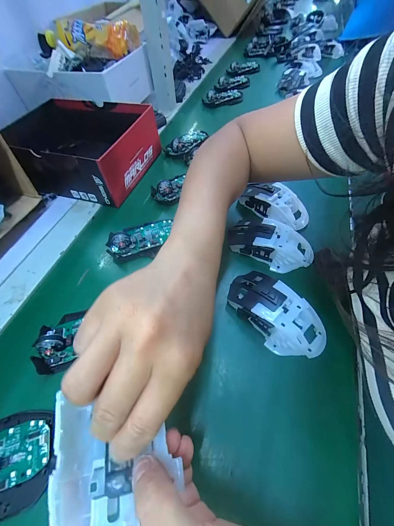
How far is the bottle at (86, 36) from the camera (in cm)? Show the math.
Endpoints: (44, 37), (140, 40)
True size: about 20.7 cm
Apparent size = sqrt((140 - 44)^2 + (40 - 37)^2) = 96 px
Focal length: about 240 px
Depth = focal length * true size / apparent size = 240 * 20.7 / 96 = 51.8 cm
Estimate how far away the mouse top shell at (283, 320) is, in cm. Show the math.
Endpoints: (244, 275), (315, 357)
True size: about 12.3 cm
Apparent size = sqrt((315 - 244)^2 + (357 - 275)^2) = 108 px
Depth = focal length * true size / apparent size = 240 * 12.3 / 108 = 27.3 cm
